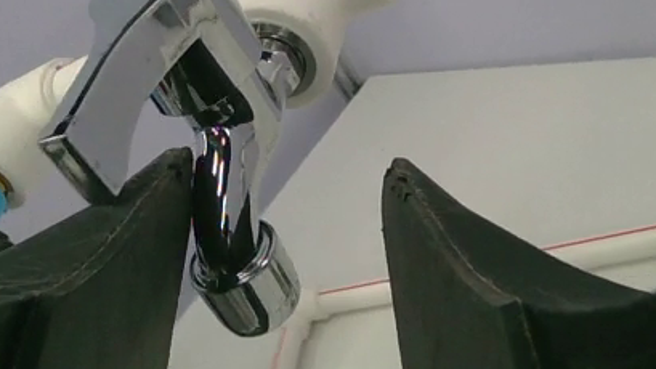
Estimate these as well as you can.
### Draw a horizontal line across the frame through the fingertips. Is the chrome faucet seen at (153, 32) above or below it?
Above

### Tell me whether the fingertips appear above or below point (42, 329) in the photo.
Above

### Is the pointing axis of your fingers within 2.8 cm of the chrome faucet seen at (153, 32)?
No

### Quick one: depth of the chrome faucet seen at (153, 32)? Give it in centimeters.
12.1 cm

